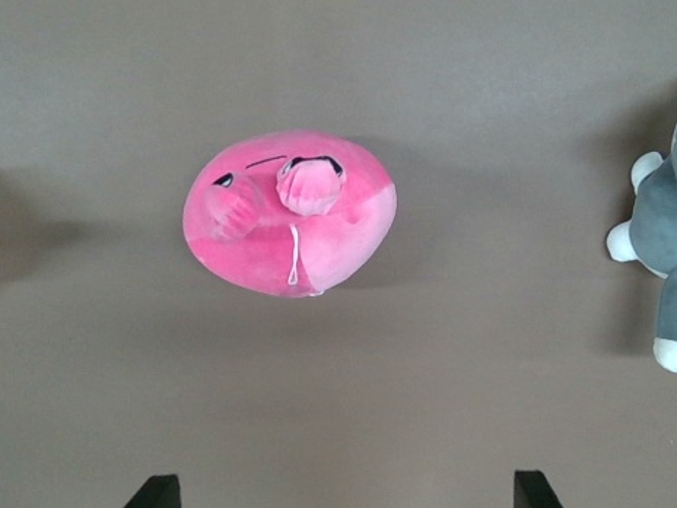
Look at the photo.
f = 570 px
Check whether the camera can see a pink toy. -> yes
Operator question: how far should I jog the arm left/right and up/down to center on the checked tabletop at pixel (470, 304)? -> I can't find the checked tabletop in this picture.
